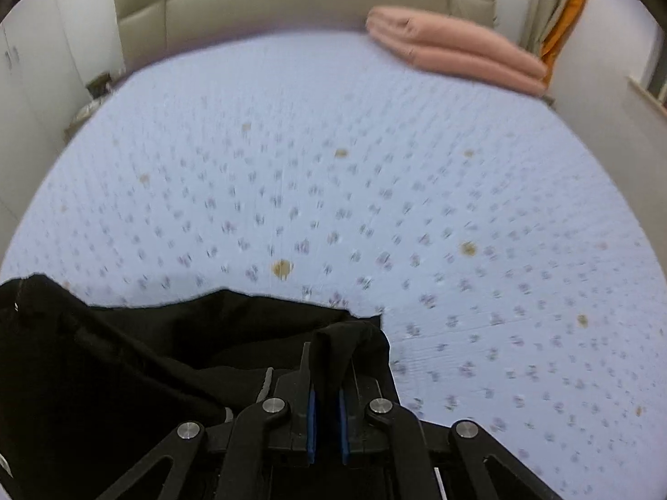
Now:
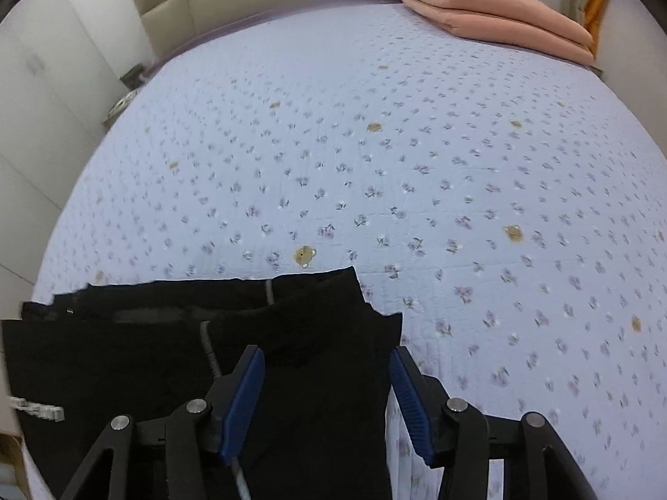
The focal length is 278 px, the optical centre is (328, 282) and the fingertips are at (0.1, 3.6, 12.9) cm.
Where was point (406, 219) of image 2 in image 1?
[373, 237]
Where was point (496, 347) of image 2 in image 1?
[460, 344]
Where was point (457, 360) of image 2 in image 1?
[427, 357]
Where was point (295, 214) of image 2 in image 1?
[271, 231]
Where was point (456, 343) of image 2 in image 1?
[425, 343]
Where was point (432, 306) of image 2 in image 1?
[401, 312]
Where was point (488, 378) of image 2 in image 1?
[456, 370]
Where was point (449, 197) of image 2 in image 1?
[411, 217]
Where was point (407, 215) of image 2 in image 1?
[374, 233]
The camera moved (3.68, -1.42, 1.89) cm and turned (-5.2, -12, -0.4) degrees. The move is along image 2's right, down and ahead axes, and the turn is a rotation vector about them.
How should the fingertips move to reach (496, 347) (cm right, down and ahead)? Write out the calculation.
Same point in image 1: (460, 344)
Lens distortion: too large to triangulate
Depth by eye ≈ 20.9 cm
Right of the camera ≈ 14.9 cm
Down from the camera ≈ 5.8 cm
From the fingertips = (right, down, depth) − fingertips = (14.9, 5.8, 20.9) − (0.1, 3.6, 12.9) = (14.8, 2.2, 8.0) cm
Between the fingers? no
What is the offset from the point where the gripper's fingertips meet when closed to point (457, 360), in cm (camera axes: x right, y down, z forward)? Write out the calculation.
Same point in image 1: (427, 357)
Lens distortion: too large to triangulate
Depth by eye ≈ 21.3 cm
Right of the camera ≈ 11.0 cm
Down from the camera ≈ 6.7 cm
From the fingertips = (right, down, depth) − fingertips = (11.0, 6.7, 21.3) − (0.1, 3.6, 12.9) = (10.9, 3.1, 8.4) cm
Between the fingers? no
